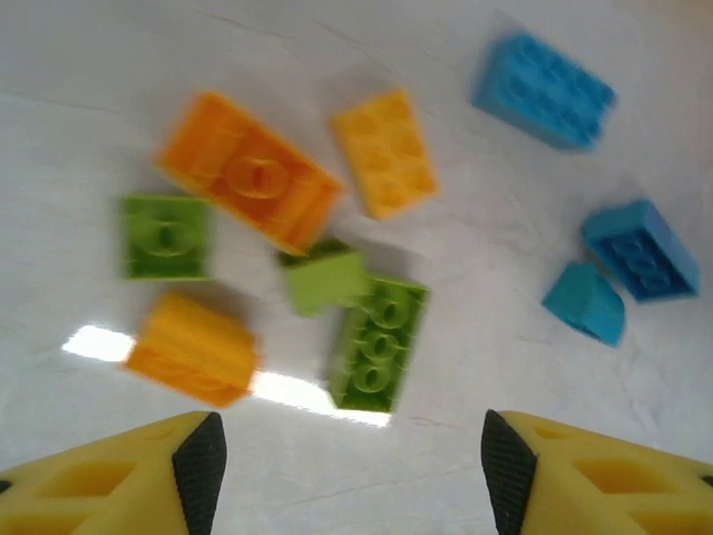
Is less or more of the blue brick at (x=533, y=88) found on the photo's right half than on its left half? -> more
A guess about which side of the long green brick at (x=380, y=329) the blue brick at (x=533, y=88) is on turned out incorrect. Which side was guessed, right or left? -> left
